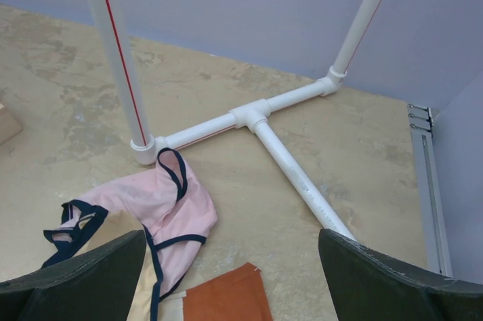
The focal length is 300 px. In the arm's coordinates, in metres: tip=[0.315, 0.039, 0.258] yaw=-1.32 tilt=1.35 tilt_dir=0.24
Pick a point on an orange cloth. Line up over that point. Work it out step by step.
Orange cloth: pixel (229, 299)
Going straight down, the gripper lands at: (215, 311)
Offset right in the picture: about 0.016 m
Offset up in the picture: about 0.013 m
Picture right, in the arm's axes = (cos(yaw), sin(yaw)) = (cos(-1.32), sin(-1.32)) = (0.248, -0.969)
Picture up, in the arm's axes = (-sin(yaw), cos(yaw)) = (0.969, 0.248)
Move = offset right * picture right + offset up * picture up = 0.016 * (0.248, -0.969) + 0.013 * (0.969, 0.248) = (0.017, -0.012) m
Target = tip + move = (0.315, 0.039) + (0.017, -0.012) = (0.332, 0.027) m
Length of the move = sqrt(0.017^2 + (-0.012)^2) = 0.021 m
Lined up before moving (within 0.02 m)? 0.021 >= 0.02, so no
